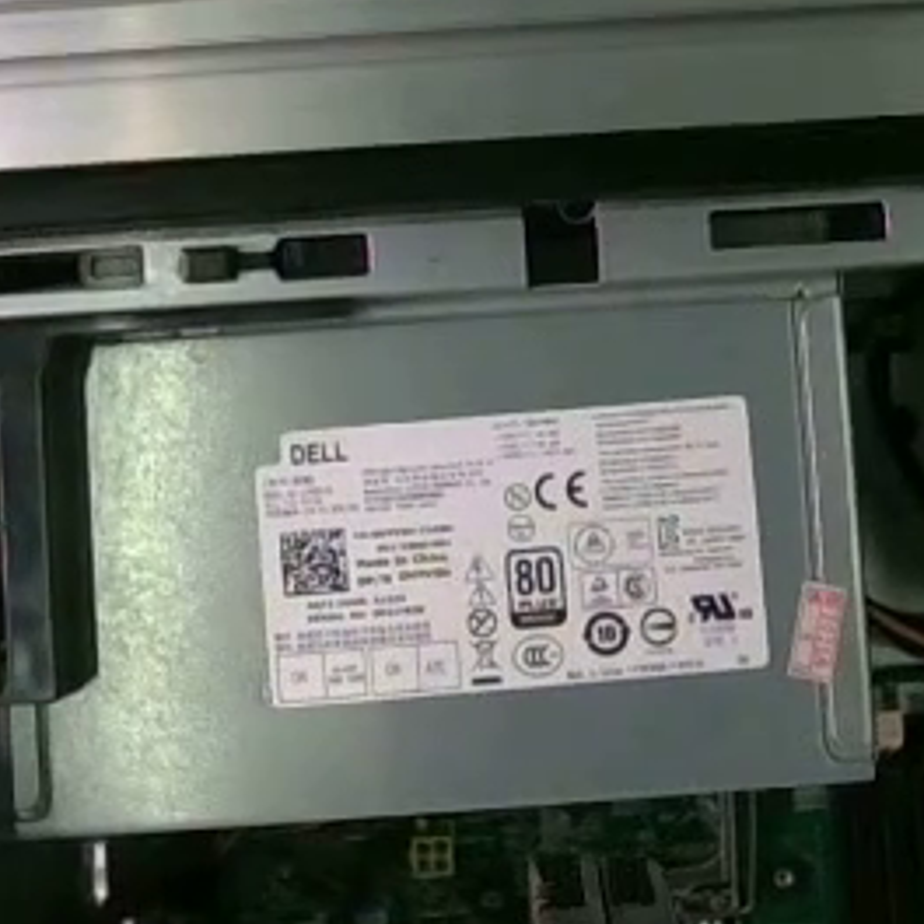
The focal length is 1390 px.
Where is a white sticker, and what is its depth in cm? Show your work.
Location: (495, 551)
Endpoints: (264, 572), (756, 531)
Apparent size = √((756 - 264)² + (572 - 531)²) = 494 px
Real size ≈ 7.7 cm
Distance from the camera = focal length × real size / apparent size = 1390 × 7.7 / 494 = 21.7 cm
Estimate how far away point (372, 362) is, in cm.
21.6
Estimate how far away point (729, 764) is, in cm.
21.5
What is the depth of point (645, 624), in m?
0.216
